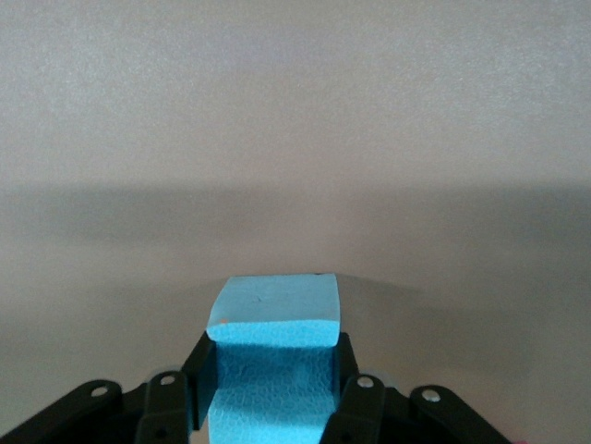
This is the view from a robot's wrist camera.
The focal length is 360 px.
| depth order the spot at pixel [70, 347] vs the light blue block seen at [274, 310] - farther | The spot at pixel [70, 347] |
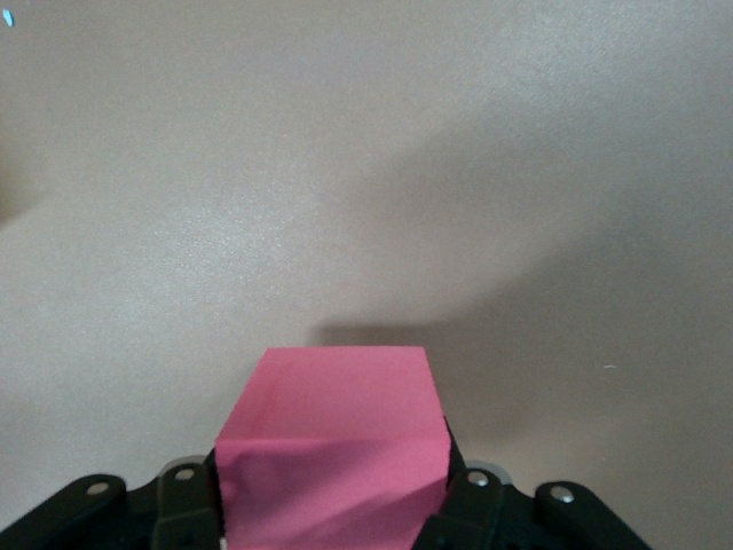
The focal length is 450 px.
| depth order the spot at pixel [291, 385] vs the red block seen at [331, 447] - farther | The spot at pixel [291, 385] |
